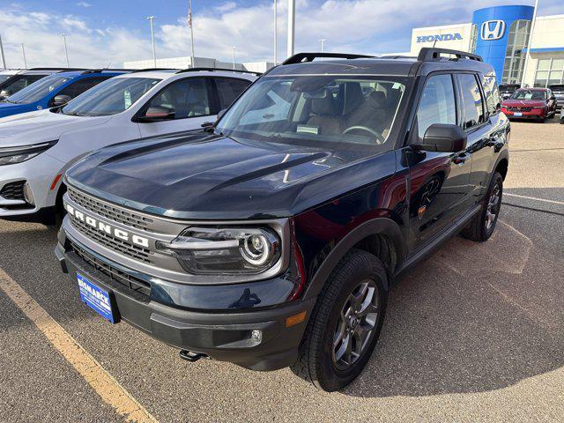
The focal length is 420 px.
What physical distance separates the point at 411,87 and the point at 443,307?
1.74 m

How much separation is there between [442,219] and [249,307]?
2135 millimetres

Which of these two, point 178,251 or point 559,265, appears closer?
point 178,251

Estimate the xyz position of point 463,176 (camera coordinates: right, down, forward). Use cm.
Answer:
(154, -30, 356)

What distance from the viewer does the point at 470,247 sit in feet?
15.1

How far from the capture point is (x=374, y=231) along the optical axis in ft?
7.68

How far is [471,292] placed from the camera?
360 cm

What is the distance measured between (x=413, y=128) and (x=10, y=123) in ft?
14.2

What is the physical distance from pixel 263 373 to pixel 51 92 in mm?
7385

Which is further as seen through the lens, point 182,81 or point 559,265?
point 182,81

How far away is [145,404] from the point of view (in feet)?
7.53

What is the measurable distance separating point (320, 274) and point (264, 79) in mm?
2369

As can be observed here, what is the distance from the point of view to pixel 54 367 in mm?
2559

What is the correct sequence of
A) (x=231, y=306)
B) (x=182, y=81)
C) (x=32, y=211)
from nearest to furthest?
(x=231, y=306)
(x=32, y=211)
(x=182, y=81)

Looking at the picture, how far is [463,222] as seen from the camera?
3.84m

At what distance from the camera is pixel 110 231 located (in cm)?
213

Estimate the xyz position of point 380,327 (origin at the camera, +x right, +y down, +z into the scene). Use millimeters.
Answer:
(623, 735, 2652)

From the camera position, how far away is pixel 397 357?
2725mm

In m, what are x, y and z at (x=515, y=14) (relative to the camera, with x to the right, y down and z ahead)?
(21.05, -17.79, 37.75)

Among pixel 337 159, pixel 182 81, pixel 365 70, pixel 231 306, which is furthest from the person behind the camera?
pixel 182 81

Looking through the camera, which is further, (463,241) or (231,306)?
(463,241)

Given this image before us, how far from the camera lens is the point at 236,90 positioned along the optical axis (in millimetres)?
6191

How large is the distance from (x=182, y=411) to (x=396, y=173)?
1826 mm
